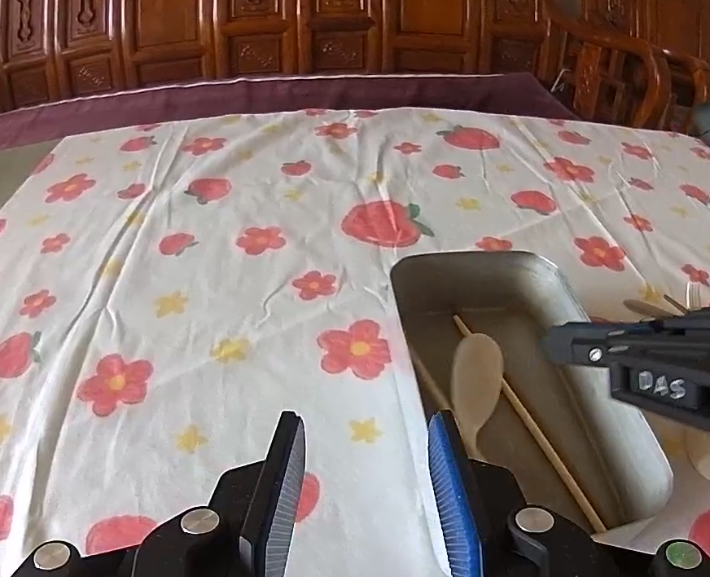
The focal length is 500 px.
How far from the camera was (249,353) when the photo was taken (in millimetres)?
341

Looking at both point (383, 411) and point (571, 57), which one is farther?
point (571, 57)

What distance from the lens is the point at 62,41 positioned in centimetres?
112.8

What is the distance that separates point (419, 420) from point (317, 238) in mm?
211

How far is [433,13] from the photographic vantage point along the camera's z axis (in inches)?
46.53

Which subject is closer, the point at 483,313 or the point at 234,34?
the point at 483,313

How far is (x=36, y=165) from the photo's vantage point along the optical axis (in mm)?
593

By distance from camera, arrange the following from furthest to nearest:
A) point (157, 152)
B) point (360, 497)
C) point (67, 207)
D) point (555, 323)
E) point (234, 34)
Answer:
point (234, 34) > point (157, 152) > point (67, 207) > point (555, 323) > point (360, 497)

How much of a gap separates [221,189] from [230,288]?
0.553 feet

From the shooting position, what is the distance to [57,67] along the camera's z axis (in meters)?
1.16

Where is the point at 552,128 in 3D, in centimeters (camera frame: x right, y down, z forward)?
(29.5, -24.2, 68.5)

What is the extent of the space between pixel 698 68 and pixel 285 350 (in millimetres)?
973

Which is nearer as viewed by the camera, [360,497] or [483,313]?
[360,497]

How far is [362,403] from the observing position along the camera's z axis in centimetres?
31.0

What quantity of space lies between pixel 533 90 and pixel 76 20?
4.158 ft

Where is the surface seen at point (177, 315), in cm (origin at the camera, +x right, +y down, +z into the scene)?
(-13.6, 2.0, 36.7)

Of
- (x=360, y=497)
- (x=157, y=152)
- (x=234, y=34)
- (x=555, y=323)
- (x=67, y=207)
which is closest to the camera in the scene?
(x=360, y=497)

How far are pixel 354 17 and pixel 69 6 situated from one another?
81.9 centimetres

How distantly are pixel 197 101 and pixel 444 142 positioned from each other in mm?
695

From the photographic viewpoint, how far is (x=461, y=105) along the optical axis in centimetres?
102.8

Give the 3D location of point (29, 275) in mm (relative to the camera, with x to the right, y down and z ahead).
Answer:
(-310, -14, 405)

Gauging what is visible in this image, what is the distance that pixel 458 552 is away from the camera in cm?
7.7

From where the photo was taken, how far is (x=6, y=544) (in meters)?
0.21
